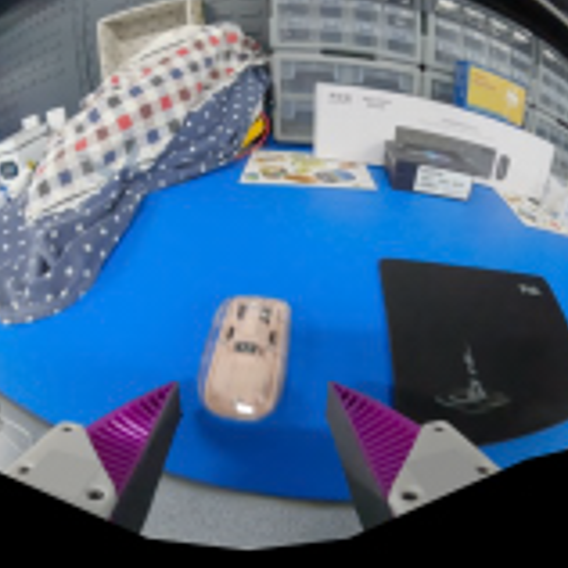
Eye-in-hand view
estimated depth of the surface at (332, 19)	41.0 cm
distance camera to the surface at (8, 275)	28.1 cm
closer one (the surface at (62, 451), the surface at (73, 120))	The surface at (62, 451)
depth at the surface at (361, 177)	48.7 cm
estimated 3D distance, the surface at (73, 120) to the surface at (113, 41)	41.2 cm
